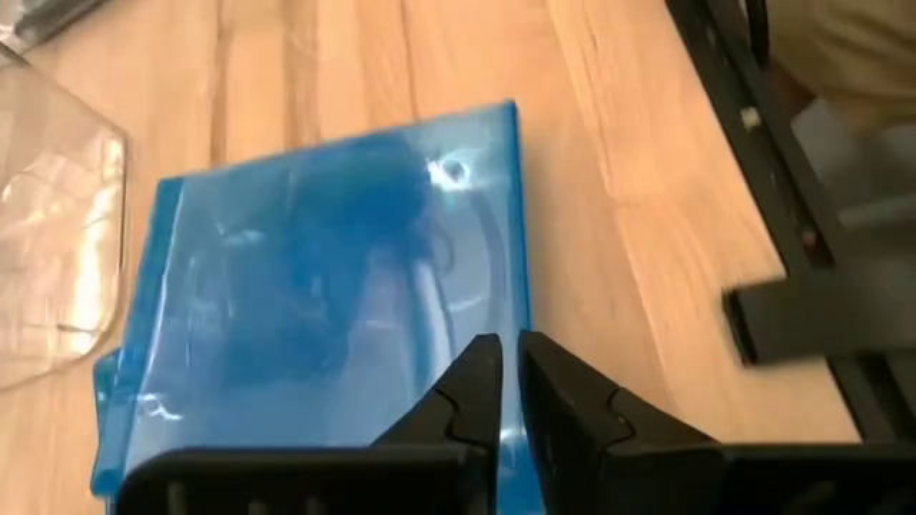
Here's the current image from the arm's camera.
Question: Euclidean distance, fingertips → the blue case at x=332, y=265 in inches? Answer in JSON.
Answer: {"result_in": 3.5}

